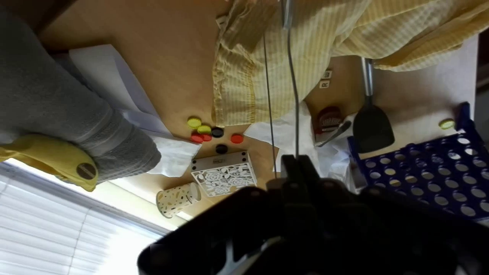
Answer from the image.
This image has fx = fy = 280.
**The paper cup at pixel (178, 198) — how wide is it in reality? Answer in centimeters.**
Roughly 6.8 cm.

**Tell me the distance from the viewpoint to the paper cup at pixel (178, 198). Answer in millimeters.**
786 mm or so.

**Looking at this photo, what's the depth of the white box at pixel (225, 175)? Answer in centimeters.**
Close to 74.4 cm.

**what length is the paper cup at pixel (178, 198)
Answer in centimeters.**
Somewhere around 12.6 cm.

